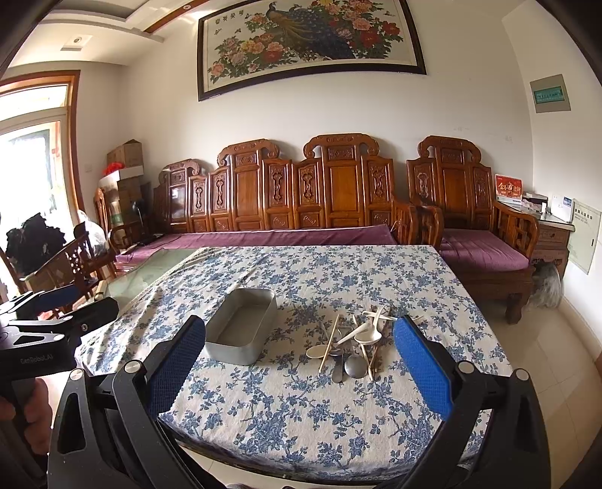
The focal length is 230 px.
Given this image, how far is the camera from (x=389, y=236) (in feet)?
4.202

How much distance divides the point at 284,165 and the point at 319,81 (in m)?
0.707

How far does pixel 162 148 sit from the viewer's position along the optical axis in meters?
1.779

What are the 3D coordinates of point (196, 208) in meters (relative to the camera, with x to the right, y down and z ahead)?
(-0.874, -0.383, 1.810)

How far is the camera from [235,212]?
1.727 m

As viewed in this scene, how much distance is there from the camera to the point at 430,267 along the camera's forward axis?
70.0 cm

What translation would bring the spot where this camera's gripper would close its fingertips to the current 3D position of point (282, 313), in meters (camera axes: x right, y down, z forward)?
(-0.044, 0.114, 0.443)

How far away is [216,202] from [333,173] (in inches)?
37.14

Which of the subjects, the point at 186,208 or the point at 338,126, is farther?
the point at 186,208

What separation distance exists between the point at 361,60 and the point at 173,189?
1.897 meters

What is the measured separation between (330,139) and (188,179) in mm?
1238

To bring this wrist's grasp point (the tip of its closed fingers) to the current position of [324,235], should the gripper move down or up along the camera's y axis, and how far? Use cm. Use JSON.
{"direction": "up", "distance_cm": 14.9}

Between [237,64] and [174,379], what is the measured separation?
207.9 centimetres

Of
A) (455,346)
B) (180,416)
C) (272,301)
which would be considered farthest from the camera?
(272,301)

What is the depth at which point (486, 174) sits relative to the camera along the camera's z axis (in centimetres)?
120.8

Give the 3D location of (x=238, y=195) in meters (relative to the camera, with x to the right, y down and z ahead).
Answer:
(-0.469, -0.446, 1.699)

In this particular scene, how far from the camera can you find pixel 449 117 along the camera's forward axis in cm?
120.1

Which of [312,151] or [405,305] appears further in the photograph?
[312,151]

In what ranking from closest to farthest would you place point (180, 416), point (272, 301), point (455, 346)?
point (180, 416), point (455, 346), point (272, 301)

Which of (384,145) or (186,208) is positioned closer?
(384,145)

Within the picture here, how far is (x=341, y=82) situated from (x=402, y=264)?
1385mm

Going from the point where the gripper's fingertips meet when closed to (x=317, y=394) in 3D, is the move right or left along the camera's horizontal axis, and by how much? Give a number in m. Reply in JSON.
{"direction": "right", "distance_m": 0.030}

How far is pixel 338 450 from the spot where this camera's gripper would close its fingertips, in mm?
273

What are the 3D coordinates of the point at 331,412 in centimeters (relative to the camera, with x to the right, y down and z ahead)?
(5.1, 25.3, 30.5)

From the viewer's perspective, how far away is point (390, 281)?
656 millimetres

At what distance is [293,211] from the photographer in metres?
1.617

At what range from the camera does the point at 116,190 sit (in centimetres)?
156.6
